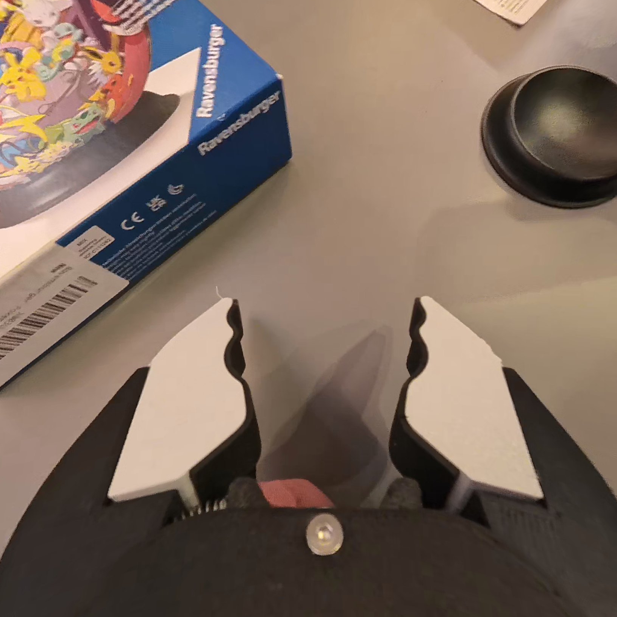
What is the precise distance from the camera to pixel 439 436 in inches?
2.57

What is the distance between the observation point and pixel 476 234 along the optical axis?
0.539ft

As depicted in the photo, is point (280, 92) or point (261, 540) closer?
point (261, 540)

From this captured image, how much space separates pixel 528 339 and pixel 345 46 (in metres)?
0.21

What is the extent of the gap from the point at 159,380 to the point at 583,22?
0.32 m

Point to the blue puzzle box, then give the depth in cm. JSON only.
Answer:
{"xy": [101, 147], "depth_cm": 12.7}

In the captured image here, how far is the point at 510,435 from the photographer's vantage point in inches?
2.53

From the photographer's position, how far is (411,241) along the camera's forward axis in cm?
16.5

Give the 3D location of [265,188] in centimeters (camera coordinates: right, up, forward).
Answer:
(-2.3, 6.6, 17.5)

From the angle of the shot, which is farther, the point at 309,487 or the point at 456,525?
the point at 309,487

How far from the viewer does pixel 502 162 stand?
0.554 feet

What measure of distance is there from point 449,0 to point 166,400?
11.28 inches

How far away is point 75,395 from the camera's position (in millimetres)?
152

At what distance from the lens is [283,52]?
198 mm

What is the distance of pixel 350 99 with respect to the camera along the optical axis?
18.8cm

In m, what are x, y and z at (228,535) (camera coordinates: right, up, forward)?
(-0.013, -0.037, 0.048)

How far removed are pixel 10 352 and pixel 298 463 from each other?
5.30 inches

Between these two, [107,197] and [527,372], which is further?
[527,372]
